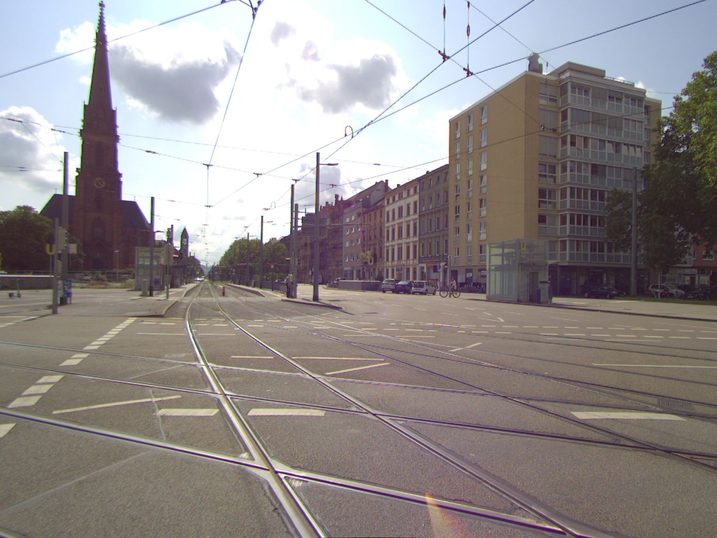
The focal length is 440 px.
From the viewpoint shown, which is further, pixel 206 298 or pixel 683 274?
pixel 683 274

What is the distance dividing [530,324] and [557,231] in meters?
37.0

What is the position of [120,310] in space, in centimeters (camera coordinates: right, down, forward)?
(-968, 162, 1837)

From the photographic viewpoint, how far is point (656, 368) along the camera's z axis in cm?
738

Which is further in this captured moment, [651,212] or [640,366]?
[651,212]

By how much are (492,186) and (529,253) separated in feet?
73.3

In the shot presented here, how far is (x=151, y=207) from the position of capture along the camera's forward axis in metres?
34.4

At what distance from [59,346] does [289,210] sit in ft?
95.5

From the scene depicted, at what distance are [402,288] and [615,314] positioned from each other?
3042cm

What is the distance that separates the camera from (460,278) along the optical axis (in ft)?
187

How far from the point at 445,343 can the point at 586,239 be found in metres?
43.7

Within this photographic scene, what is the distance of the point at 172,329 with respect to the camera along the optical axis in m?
12.3

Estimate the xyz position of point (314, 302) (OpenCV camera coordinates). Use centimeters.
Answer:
(-251, 186, 2527)

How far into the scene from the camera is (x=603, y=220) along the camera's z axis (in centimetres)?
4794

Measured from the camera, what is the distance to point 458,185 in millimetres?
57927

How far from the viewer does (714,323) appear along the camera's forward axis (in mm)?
15709

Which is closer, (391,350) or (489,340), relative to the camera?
(391,350)

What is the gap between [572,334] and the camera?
1209 cm

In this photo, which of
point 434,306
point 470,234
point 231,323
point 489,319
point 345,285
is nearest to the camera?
point 231,323

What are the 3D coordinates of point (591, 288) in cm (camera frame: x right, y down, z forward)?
(2305, 181, 4282)

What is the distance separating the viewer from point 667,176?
3763 centimetres

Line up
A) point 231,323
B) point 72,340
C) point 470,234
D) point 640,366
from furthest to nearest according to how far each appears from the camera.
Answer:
point 470,234 > point 231,323 > point 72,340 > point 640,366

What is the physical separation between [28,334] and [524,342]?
12.0 meters
